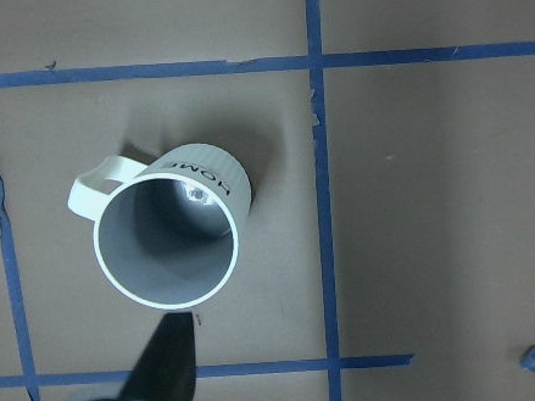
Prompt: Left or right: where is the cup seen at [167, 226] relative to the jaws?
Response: I'd say left.

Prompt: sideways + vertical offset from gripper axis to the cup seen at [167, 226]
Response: Shift 0.126 metres left and 0.046 metres down.

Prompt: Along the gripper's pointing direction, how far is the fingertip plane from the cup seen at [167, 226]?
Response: 0.251 metres forward.

